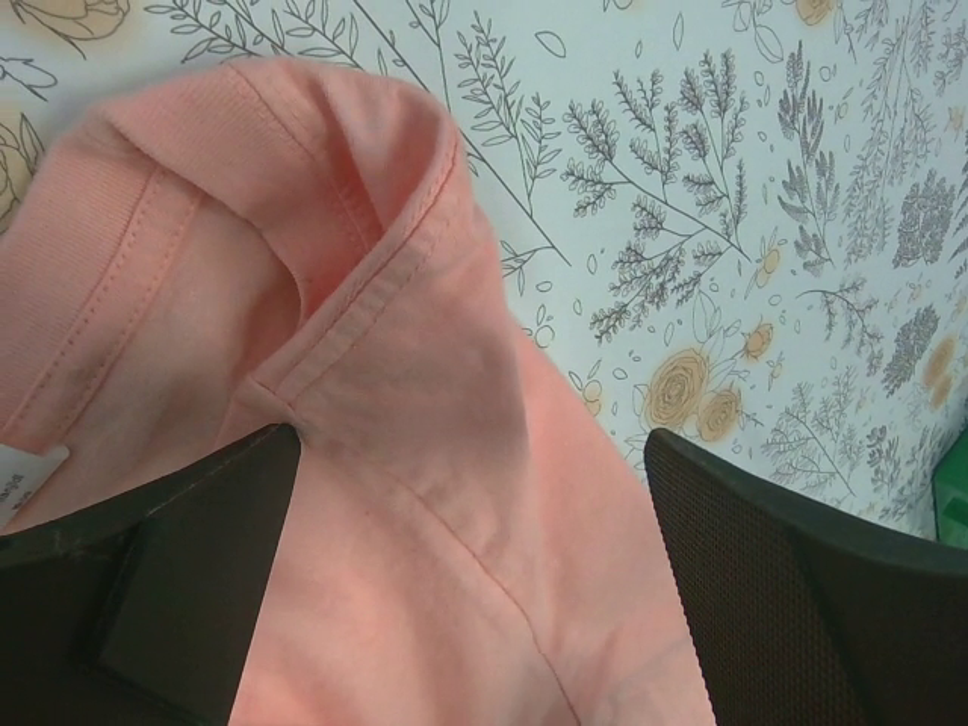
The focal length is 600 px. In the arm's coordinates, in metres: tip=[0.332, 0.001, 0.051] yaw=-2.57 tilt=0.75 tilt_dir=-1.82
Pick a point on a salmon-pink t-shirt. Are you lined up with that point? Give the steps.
Salmon-pink t-shirt: at (409, 454)
Spot straight below the gripper: (419, 404)
Error right in the picture ≈ -0.002 m
Error up in the picture ≈ -0.016 m
Picture right, in the arm's axes = (cos(yaw), sin(yaw)) = (cos(-2.57), sin(-2.57)) = (-0.841, -0.541)
Picture up, in the arm's axes = (-sin(yaw), cos(yaw)) = (0.541, -0.841)
Move = error right × picture right + error up × picture up = -0.002 × (-0.841, -0.541) + (-0.016) × (0.541, -0.841) = (-0.007, 0.015) m
Target = tip + move = (0.332, 0.001) + (-0.007, 0.015) = (0.325, 0.016) m
Length of the move = √((-0.007)² + 0.015²) = 0.017 m
Lined up (within 0.02 m)? 0.017 < 0.02, so yes
